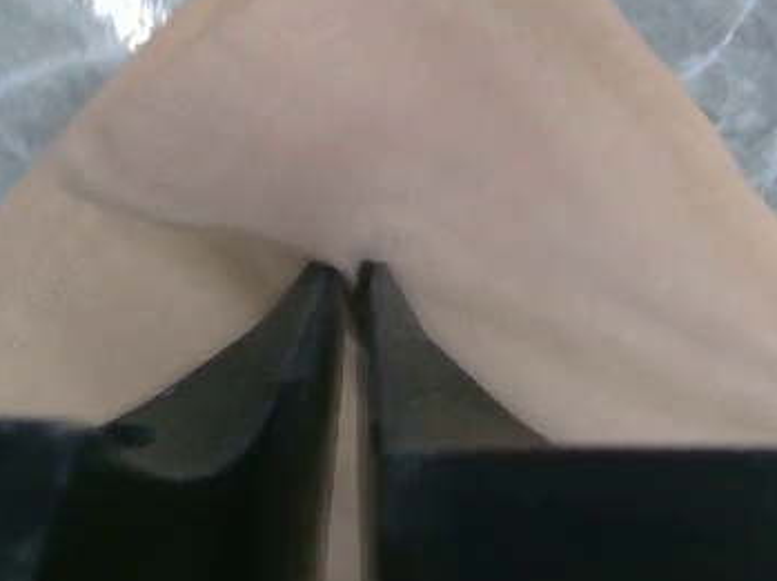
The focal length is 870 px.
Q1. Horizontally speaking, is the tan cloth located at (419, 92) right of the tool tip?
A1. yes

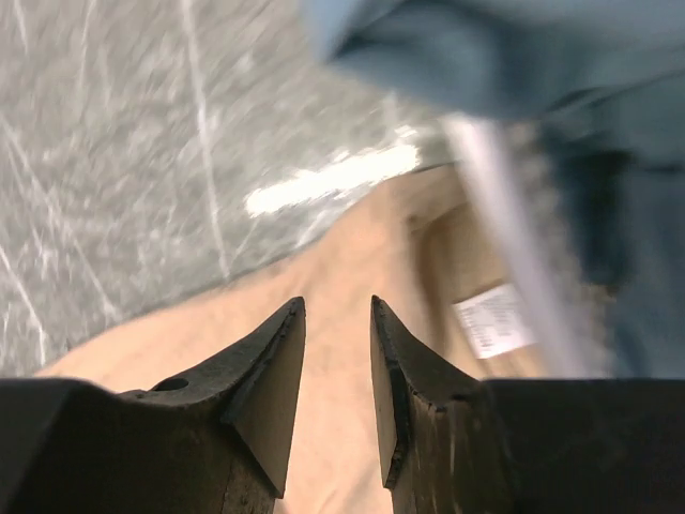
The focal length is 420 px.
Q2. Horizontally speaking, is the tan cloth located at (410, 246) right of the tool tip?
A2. yes

